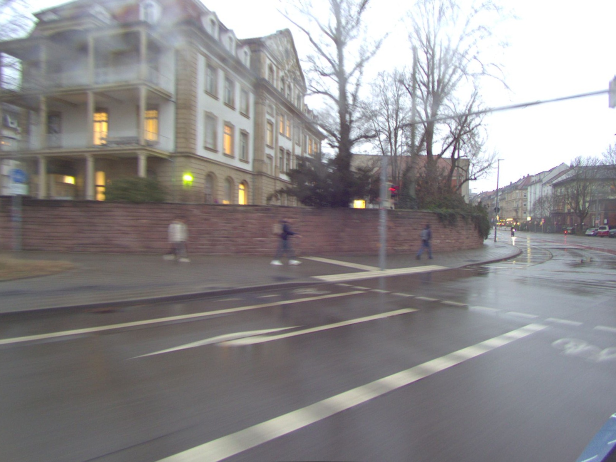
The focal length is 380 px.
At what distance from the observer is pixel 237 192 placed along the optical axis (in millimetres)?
36065

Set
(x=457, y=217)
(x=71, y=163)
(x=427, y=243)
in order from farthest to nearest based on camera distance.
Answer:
(x=71, y=163) → (x=457, y=217) → (x=427, y=243)

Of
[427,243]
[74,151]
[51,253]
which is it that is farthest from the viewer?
[74,151]

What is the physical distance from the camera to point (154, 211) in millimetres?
16590

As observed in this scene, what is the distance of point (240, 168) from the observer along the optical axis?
36.1 metres

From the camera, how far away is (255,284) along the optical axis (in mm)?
9756

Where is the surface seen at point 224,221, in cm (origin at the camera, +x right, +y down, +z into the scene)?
(-369, -42, 1709)

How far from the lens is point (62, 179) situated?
30.2m

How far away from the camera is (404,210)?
2070 cm

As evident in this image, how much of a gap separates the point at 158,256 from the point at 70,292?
7505 mm

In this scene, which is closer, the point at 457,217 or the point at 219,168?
the point at 457,217

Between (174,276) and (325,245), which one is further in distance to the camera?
(325,245)

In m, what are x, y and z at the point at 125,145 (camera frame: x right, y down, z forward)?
(-12.49, -5.67, 26.47)

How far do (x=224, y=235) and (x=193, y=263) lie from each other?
3897 millimetres

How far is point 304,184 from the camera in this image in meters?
17.9

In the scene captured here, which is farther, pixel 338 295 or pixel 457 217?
pixel 457 217

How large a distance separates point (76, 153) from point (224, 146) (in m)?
11.1

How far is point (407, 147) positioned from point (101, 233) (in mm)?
15666

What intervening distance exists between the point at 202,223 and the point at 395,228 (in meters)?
9.98

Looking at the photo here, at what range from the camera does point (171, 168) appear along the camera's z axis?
29.0m

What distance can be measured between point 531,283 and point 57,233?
18.1 metres

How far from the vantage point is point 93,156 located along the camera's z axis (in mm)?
27850

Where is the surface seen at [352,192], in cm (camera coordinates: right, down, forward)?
(204, -169, 1728)
